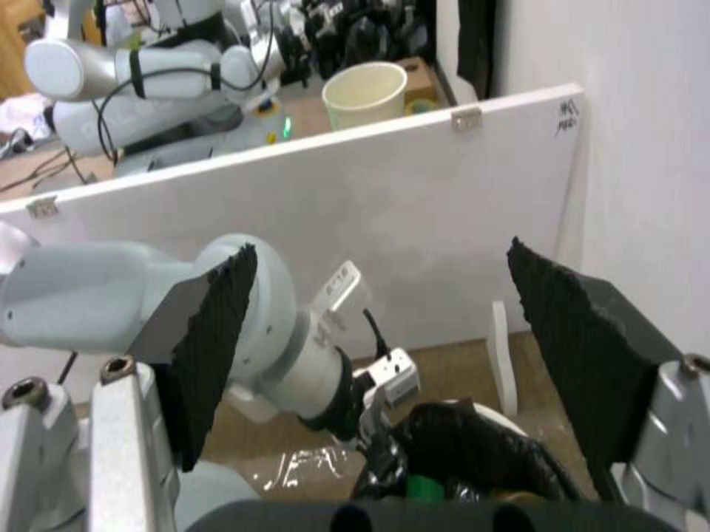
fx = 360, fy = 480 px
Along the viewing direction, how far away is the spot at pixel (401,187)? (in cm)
60.5 centimeters
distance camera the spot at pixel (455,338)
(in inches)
31.5 inches
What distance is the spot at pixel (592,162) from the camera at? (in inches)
20.5 inches
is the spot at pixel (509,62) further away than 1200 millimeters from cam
no
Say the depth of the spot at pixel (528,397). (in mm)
723 millimeters
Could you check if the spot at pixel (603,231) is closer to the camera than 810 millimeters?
yes
